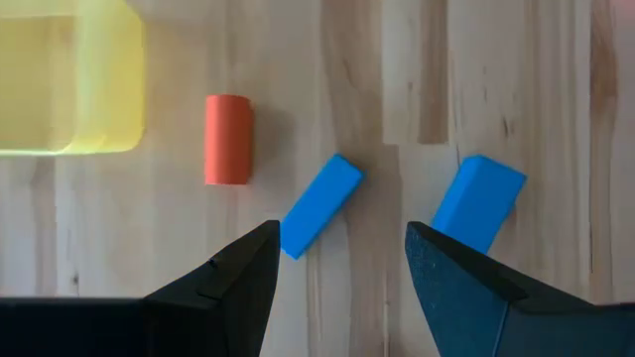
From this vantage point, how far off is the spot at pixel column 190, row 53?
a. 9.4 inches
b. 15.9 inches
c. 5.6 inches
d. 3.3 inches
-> a
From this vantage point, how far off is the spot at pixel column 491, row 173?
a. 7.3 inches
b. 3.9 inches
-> a
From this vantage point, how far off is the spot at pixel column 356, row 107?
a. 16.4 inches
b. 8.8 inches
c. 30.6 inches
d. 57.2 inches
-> b
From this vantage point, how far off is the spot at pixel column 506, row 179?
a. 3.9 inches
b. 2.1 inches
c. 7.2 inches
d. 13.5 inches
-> c
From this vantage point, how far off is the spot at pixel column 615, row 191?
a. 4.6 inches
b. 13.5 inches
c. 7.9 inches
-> c
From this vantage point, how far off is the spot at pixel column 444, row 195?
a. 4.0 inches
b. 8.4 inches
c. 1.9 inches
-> b
